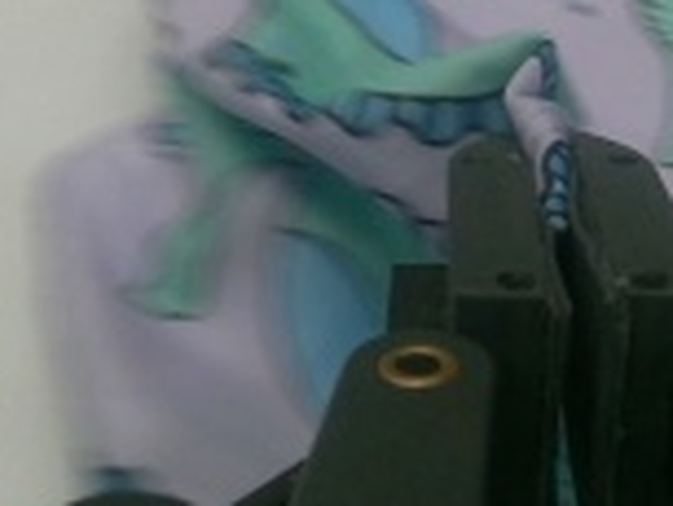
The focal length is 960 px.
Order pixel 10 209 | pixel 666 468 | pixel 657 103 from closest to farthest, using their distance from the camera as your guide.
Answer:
pixel 666 468
pixel 657 103
pixel 10 209

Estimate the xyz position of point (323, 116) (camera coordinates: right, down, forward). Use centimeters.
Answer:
(-0.1, -1.7, 11.8)

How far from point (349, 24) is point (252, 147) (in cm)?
2.3

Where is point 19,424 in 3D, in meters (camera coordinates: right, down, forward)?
(-0.047, 0.025, 0.152)

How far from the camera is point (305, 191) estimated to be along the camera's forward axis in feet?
0.426

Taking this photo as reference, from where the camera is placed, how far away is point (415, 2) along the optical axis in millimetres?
151

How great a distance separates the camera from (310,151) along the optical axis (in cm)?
12.4

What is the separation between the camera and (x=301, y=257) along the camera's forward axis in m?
0.126

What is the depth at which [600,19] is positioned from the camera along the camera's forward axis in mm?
164

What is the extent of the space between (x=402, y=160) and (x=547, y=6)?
7.0 cm

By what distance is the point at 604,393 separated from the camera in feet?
0.257

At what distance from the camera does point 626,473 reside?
7.8 cm

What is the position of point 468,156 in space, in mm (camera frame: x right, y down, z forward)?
(14, -10, 99)

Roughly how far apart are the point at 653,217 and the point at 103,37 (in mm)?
141

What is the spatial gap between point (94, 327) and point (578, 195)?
86 mm

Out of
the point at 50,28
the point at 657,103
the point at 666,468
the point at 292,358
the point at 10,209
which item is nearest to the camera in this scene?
the point at 666,468

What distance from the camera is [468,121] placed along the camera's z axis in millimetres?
114

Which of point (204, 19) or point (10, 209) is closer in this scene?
point (204, 19)

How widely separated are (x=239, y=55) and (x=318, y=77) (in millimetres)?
11

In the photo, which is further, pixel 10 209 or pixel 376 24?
pixel 10 209

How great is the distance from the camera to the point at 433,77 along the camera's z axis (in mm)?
118

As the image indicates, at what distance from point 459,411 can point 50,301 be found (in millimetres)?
111
